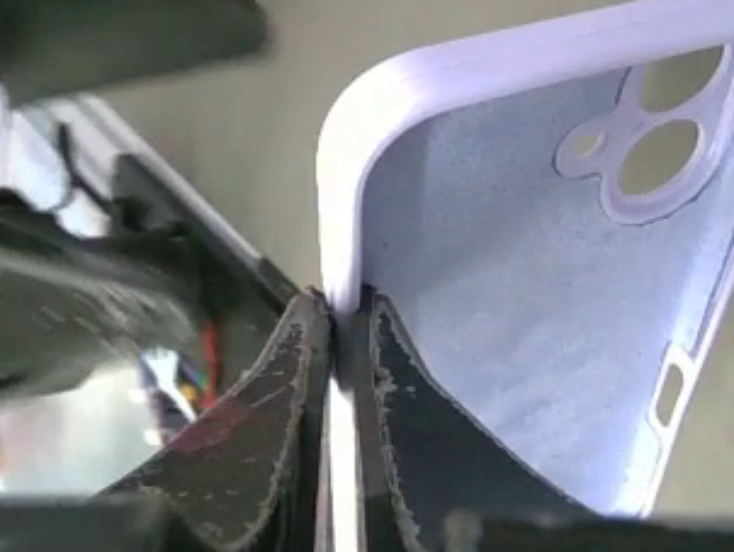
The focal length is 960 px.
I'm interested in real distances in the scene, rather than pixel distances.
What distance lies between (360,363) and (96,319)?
66 mm

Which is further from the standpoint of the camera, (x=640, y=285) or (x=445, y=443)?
(x=640, y=285)

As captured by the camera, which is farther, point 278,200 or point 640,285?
point 278,200

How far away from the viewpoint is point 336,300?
135 mm

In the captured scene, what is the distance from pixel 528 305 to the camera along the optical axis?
168 mm

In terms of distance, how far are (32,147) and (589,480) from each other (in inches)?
23.09

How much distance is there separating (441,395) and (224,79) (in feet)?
1.30

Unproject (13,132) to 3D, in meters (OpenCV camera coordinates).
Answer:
(-0.274, -0.111, 0.730)

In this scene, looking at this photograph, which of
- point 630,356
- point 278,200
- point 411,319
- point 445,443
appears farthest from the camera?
point 278,200

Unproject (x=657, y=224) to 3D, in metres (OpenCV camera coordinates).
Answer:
(0.051, -0.009, 0.165)

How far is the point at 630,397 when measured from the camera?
197mm

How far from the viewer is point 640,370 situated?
192 mm

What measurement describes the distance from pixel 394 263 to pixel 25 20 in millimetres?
136

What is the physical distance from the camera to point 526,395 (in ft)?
0.60

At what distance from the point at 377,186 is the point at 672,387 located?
3.66 inches

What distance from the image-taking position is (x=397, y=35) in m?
0.37

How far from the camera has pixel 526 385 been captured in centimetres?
18.2

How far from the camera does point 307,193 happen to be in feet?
1.42

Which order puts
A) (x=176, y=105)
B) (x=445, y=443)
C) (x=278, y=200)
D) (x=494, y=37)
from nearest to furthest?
(x=445, y=443)
(x=494, y=37)
(x=278, y=200)
(x=176, y=105)

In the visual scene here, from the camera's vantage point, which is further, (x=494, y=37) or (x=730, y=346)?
(x=730, y=346)

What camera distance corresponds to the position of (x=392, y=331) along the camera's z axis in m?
0.12

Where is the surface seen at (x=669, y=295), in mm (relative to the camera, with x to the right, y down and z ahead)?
(57, 3, 179)

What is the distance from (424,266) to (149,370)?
1.507 feet
